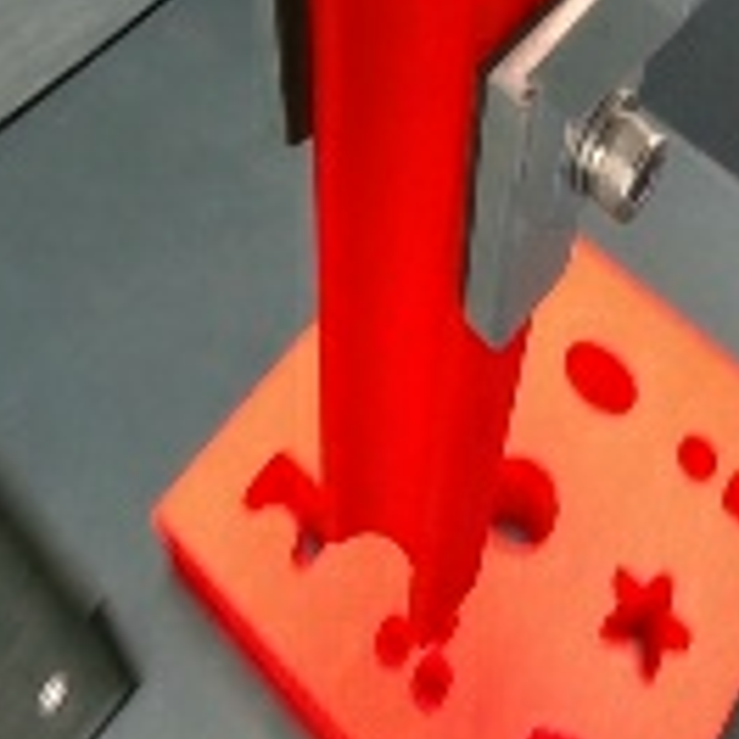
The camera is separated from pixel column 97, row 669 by 40.6 centimeters.
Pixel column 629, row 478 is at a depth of 40.0 centimeters.
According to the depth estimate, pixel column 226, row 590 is 37.7 centimeters from the camera.
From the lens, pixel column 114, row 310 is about 50.3 centimeters away.
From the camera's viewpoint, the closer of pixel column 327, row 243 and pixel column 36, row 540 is pixel column 327, row 243.
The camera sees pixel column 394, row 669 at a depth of 36.2 centimeters.
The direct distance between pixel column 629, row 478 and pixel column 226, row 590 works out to 18.5 centimeters.
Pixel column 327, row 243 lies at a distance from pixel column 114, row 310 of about 35.9 centimeters.
